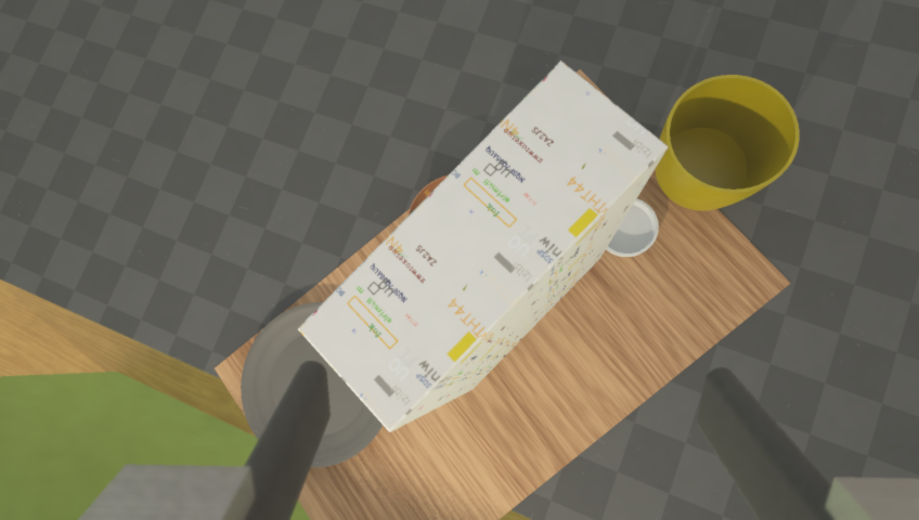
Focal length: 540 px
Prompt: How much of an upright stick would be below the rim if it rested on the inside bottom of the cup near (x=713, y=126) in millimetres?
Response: 73 mm

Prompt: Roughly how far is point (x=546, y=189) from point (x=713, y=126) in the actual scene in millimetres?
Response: 316 mm

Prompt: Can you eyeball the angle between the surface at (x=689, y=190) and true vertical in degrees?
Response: 3°

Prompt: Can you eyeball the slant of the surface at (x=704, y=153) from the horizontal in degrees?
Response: 0°

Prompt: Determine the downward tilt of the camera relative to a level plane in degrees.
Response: 77°

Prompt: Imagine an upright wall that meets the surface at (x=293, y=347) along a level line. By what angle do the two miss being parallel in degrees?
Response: 89°

